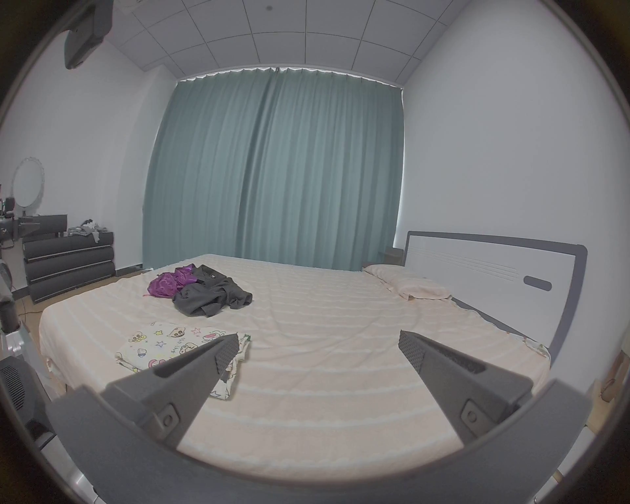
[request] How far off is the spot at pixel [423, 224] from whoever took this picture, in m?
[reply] 1.39 metres
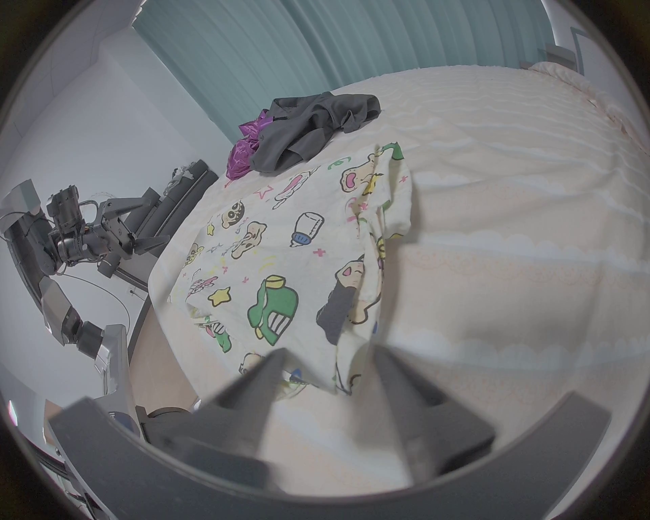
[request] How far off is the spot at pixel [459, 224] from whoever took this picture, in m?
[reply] 0.11 metres
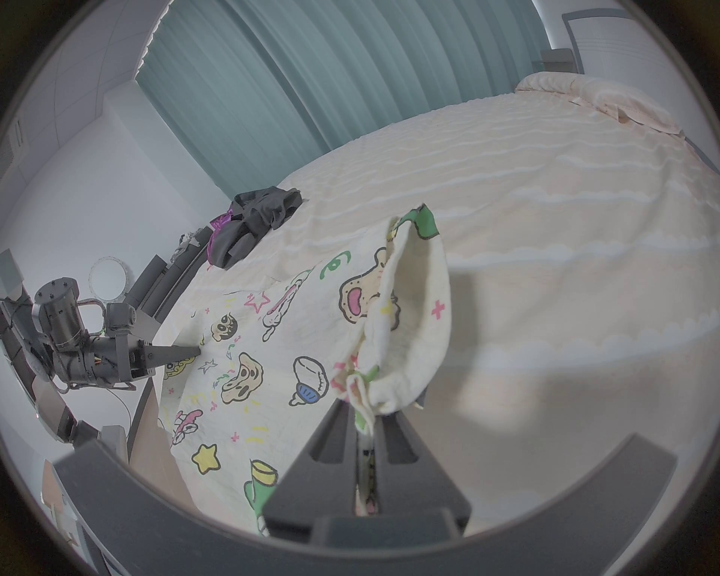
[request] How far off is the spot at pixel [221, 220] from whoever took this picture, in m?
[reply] 0.53 metres
